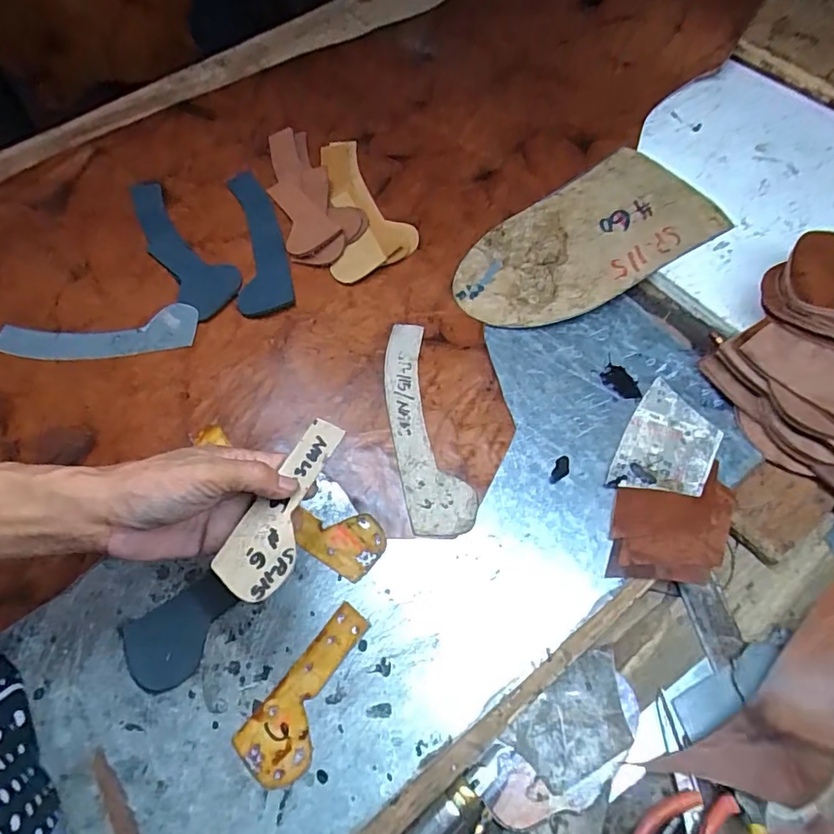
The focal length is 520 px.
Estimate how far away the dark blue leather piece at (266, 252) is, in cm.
56.6
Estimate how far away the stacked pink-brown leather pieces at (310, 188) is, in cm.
58.6
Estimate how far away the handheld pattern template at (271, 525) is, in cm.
35.0
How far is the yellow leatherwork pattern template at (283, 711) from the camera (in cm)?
37.1
